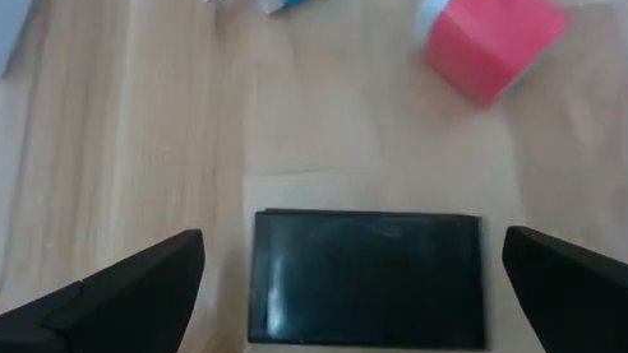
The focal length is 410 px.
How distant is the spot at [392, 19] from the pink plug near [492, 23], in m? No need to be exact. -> ~0.05 m.
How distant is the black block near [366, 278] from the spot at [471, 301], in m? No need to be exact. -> ~0.03 m.
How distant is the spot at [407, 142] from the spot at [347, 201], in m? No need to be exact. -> ~0.03 m.
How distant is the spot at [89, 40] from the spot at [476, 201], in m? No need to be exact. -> ~0.15 m.
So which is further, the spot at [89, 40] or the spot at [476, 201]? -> The spot at [89, 40].
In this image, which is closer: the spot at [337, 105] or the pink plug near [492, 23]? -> The pink plug near [492, 23].
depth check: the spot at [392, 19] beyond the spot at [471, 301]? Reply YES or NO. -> YES.
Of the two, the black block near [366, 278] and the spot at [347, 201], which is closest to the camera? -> The black block near [366, 278].
